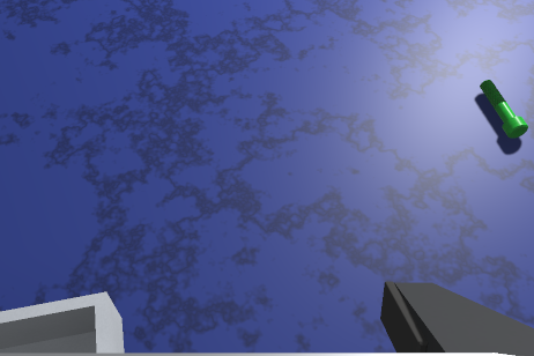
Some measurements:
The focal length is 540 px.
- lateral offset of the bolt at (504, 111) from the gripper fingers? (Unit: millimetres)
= right 144
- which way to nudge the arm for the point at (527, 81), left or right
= right
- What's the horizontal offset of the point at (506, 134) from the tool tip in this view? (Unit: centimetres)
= right 14.4
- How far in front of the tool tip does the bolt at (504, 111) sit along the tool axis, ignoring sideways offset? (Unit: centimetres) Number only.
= 16.7
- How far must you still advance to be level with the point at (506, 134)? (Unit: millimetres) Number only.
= 161
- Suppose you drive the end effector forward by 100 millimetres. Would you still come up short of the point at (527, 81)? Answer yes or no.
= Yes.
